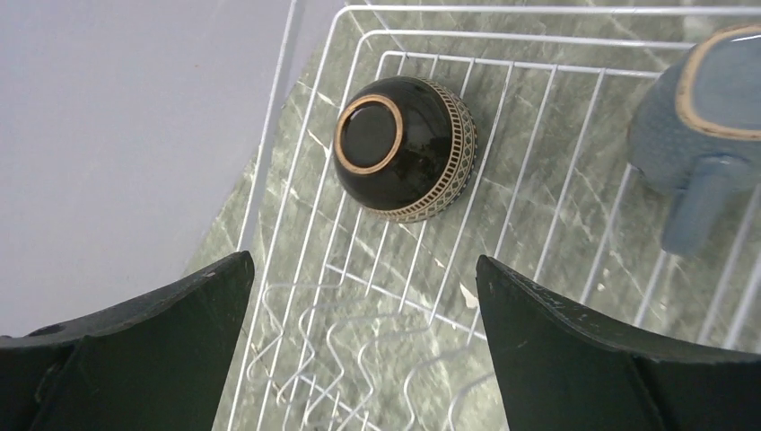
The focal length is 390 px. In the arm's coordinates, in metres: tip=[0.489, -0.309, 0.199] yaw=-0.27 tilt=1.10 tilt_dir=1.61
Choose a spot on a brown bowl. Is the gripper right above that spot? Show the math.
Brown bowl: at (404, 148)
Spot straight below the gripper: (488, 267)
Gap right in the picture ≈ -0.028 m
Gap up in the picture ≈ 0.074 m
Picture right, in the arm's axes = (cos(yaw), sin(yaw)) = (cos(-0.27), sin(-0.27)) = (0.964, -0.267)
Picture up, in the arm's axes = (-sin(yaw), cos(yaw)) = (0.267, 0.964)
Move = gap right × picture right + gap up × picture up = -0.028 × (0.964, -0.267) + 0.074 × (0.267, 0.964) = (-0.007, 0.079) m
Goal = tip + move = (0.489, -0.309) + (-0.007, 0.079) = (0.482, -0.230) m
Length of the move = √((-0.007)² + 0.079²) = 0.079 m
Lined up (within 0.02 m)? 0.079 ≥ 0.02, so no
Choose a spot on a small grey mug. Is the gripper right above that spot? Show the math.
Small grey mug: at (709, 117)
Spot straight below the gripper: (488, 267)
Gap right in the picture ≈ 0.117 m
Gap up in the picture ≈ 0.055 m
Picture right, in the arm's axes = (cos(yaw), sin(yaw)) = (cos(-0.27), sin(-0.27)) = (0.964, -0.267)
Picture up, in the arm's axes = (-sin(yaw), cos(yaw)) = (0.267, 0.964)
Move = gap right × picture right + gap up × picture up = 0.117 × (0.964, -0.267) + 0.055 × (0.267, 0.964) = (0.127, 0.022) m
Goal = tip + move = (0.489, -0.309) + (0.127, 0.022) = (0.616, -0.287) m
Length of the move = √(0.127² + 0.022²) = 0.129 m
Lined up (within 0.02 m)? 0.129 ≥ 0.02, so no
